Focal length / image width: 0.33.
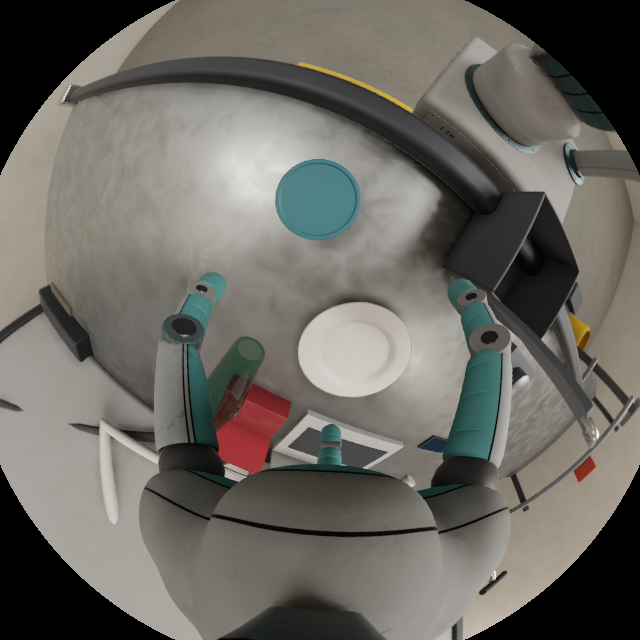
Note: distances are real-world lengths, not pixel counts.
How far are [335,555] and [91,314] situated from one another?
846 mm

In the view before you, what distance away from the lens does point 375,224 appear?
27.5 cm

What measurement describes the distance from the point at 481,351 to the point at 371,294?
0.257 m

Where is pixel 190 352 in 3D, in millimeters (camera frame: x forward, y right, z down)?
(76, -54, 14)

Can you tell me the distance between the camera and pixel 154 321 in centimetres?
38.1

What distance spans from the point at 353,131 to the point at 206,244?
0.290m

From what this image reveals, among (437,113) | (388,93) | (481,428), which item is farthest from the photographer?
(388,93)

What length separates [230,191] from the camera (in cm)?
26.4

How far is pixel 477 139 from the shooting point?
154 mm

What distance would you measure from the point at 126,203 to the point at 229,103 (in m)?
0.290

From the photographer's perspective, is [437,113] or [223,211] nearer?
[437,113]

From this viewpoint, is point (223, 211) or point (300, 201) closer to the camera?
point (300, 201)

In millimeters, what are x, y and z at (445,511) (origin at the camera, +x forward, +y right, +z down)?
(29, 29, 45)

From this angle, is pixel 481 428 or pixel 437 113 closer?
pixel 481 428

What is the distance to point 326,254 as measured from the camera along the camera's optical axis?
30.1cm

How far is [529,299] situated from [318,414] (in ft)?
1.599

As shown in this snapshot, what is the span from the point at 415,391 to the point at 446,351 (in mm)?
112

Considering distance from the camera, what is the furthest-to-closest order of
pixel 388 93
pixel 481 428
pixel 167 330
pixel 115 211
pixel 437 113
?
pixel 388 93 > pixel 115 211 > pixel 437 113 > pixel 167 330 > pixel 481 428

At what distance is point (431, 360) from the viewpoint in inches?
14.52

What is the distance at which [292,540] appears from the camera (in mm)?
15

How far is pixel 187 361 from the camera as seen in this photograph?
7.2 cm

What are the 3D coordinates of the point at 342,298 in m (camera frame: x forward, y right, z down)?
(0.329, 0.035, -0.034)

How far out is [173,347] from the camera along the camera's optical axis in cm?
7.3
